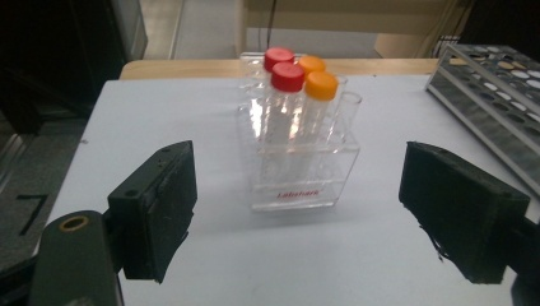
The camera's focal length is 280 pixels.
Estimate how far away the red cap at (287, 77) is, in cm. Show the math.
True size ≈ 2.0 cm
Edge pixels: (271, 77), (303, 77)
Size in pixels = 303 - 271 = 32 px
Depth = focal length * true size / size in pixels = 280 * 2.0 / 32 = 17.5 cm
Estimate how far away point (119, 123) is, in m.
0.313
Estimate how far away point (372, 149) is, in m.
0.319
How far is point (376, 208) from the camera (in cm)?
25.9
